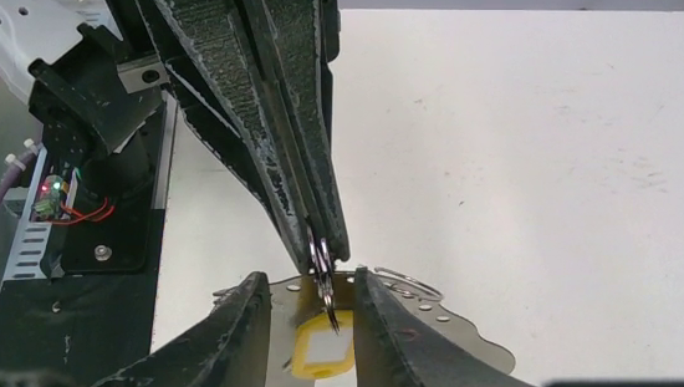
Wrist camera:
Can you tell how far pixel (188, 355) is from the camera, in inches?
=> 3.3 in.
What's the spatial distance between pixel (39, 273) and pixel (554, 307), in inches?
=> 16.9 in.
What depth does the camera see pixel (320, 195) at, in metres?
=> 0.144 m.
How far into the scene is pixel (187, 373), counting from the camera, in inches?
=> 3.0 in.
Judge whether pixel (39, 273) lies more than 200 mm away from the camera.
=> Yes.
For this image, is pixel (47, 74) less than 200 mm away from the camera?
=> No.
